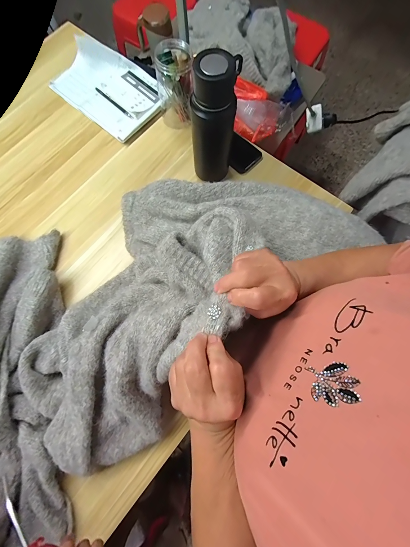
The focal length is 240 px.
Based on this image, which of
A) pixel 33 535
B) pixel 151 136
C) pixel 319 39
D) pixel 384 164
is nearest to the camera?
pixel 33 535

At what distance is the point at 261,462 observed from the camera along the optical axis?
195mm

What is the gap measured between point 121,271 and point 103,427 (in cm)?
28.3

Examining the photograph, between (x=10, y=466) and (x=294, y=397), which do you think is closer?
(x=294, y=397)

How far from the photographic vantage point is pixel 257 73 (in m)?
0.72

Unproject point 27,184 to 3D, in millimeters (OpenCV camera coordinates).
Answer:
(-434, -217, 586)

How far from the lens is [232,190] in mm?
458

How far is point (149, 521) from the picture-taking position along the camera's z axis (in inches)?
36.96

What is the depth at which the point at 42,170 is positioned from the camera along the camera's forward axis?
596 mm

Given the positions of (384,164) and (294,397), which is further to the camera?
(384,164)

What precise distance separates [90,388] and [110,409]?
5.1cm

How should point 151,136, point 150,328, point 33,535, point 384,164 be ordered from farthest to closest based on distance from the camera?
point 151,136
point 384,164
point 33,535
point 150,328

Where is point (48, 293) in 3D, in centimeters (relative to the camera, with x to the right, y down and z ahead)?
(-31.0, 3.9, 47.7)

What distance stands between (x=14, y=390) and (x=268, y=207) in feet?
1.84

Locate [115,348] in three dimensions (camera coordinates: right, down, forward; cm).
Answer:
(-14.3, 12.0, 38.5)

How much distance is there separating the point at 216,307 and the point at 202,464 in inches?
6.41

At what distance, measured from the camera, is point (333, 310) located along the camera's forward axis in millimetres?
235

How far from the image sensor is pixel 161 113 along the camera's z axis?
628 mm

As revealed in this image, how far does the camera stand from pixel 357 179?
56.1 cm

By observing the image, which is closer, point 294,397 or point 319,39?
point 294,397

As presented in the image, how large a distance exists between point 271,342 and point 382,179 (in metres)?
0.45

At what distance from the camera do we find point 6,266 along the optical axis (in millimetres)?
487

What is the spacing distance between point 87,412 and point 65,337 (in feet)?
0.42
